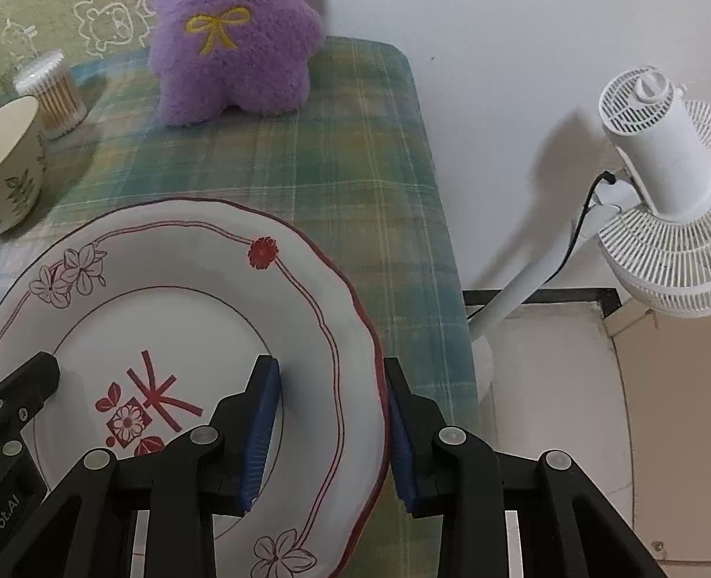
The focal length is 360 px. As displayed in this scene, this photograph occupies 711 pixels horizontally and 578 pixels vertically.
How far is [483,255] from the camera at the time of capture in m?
0.748

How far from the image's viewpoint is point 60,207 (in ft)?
0.628

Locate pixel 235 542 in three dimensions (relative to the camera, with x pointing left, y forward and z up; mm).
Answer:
(38, 94, -86)

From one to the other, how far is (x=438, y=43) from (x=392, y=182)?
0.800 ft

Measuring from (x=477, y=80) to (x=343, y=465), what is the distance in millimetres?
438

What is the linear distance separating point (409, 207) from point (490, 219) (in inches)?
19.10

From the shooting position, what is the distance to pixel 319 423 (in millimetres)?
104

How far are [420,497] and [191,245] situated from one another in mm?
127

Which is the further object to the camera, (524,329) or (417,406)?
(524,329)

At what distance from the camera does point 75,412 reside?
0.111 m

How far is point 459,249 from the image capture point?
0.721 metres

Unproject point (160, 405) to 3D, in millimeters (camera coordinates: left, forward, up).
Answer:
(75, 119, -46)

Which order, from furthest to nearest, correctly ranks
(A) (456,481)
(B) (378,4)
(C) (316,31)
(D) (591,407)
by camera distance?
(D) (591,407), (B) (378,4), (C) (316,31), (A) (456,481)

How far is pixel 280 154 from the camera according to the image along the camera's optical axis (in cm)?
21.9

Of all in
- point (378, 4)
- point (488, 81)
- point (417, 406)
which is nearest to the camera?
point (417, 406)

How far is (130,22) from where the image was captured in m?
0.251

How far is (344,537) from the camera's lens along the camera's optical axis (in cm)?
7.8

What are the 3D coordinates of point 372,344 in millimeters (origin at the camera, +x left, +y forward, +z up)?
(-5, 109, -17)

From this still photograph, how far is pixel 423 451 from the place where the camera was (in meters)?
0.078

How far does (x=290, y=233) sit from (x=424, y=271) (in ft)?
0.267

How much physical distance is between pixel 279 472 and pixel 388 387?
48 millimetres

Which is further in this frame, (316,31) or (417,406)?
(316,31)

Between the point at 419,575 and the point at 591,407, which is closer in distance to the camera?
the point at 419,575
